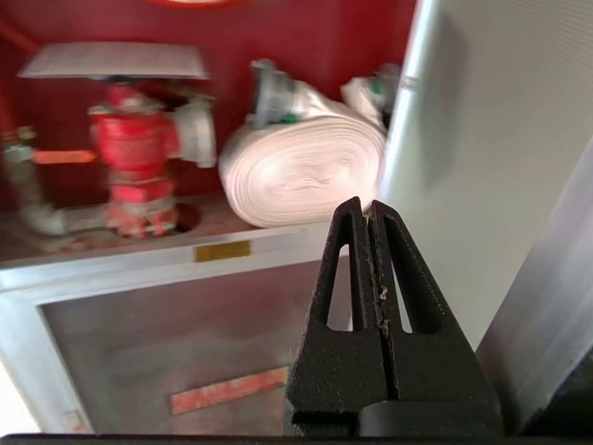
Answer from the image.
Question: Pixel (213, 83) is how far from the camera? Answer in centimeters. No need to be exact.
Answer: That's 68 cm.

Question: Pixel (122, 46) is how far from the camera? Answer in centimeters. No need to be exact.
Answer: That's 60 cm.

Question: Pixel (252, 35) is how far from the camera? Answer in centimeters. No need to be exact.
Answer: That's 65 cm.

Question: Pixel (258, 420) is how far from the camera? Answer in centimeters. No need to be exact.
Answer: That's 106 cm.

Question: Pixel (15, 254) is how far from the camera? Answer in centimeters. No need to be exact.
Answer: That's 62 cm.

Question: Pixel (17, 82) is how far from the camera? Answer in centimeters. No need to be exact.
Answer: That's 59 cm.

